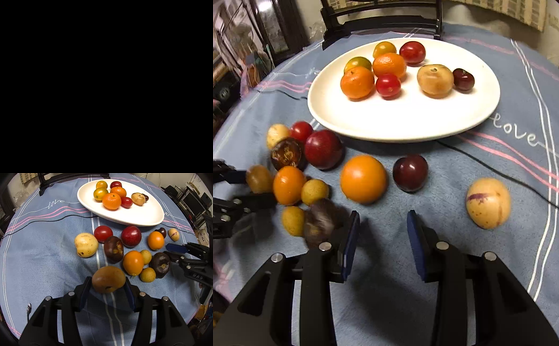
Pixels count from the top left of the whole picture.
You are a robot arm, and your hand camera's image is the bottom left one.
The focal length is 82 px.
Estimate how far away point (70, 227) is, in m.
0.147
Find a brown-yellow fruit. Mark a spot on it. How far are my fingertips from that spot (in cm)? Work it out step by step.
Where the fingertips would meet: pixel (106, 278), depth ≈ 13.1 cm
Brown-yellow fruit: pixel (108, 279), depth ≈ 9.3 cm
Forward = object depth - fingertip depth = 9.3 - 13.1 = -3.8 cm
Right of the fingertips ≈ 0.3 cm
Down from the fingertips ≈ -0.9 cm
Total distance = √(forward² + right² + down²) = √((-3.8)² + 0.3² + (-0.9)²) = 3.9 cm
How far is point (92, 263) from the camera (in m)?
0.132
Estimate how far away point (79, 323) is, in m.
0.092
